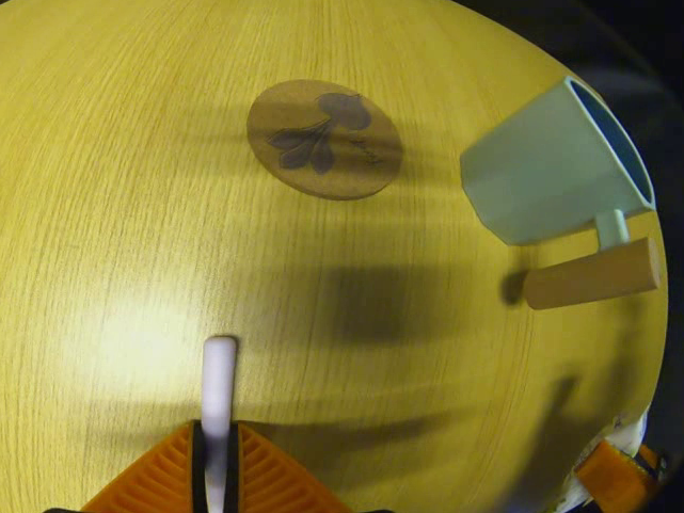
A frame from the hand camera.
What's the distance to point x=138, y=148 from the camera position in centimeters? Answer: 13.2 cm
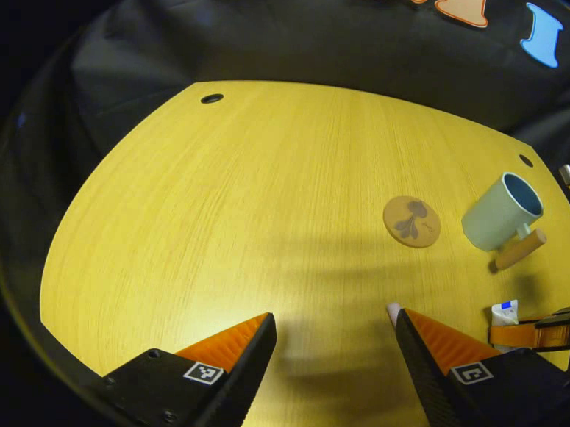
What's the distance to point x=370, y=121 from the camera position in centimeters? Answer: 41.2 cm
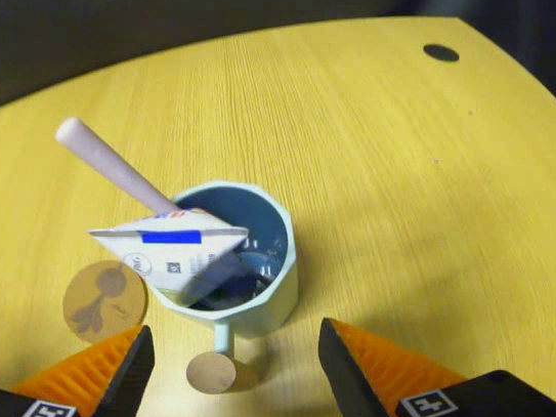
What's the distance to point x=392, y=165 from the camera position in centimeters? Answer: 28.9 cm
